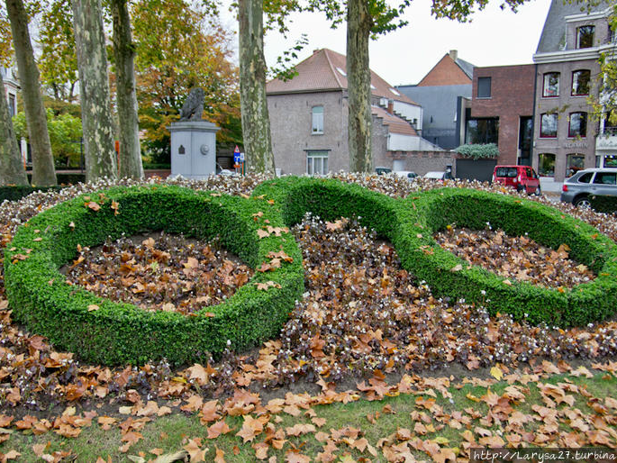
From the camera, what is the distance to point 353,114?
12540 millimetres

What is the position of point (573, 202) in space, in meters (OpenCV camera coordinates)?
(9.79, -1.08, 18.03)

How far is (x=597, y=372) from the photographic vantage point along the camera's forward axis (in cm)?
513

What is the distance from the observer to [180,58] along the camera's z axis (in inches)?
711

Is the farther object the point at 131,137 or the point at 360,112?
the point at 131,137

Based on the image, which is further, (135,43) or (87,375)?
(135,43)

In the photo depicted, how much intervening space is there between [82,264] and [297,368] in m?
3.31

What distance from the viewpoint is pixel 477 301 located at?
6114 millimetres

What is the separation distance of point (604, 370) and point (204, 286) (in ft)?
14.6

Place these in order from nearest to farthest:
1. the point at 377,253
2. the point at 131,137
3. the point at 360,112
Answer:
the point at 377,253, the point at 360,112, the point at 131,137

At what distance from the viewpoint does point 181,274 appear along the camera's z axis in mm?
6105

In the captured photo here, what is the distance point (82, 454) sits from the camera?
3.38m

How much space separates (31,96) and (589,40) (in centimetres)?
3258

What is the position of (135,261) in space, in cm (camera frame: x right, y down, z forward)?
(-224, 39, 628)

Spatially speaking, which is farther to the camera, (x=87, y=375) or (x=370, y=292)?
(x=370, y=292)

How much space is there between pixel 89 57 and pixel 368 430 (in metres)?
9.39

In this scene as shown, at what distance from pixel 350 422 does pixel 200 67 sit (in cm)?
1820

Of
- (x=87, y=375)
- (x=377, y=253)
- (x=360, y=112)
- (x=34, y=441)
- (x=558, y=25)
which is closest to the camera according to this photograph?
(x=34, y=441)

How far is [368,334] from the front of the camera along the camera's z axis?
17.1ft

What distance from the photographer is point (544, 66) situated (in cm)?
3321

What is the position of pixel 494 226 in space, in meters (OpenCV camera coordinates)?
(3.23, -0.09, 8.47)

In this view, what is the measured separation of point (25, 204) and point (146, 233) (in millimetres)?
2446

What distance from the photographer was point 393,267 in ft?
23.1
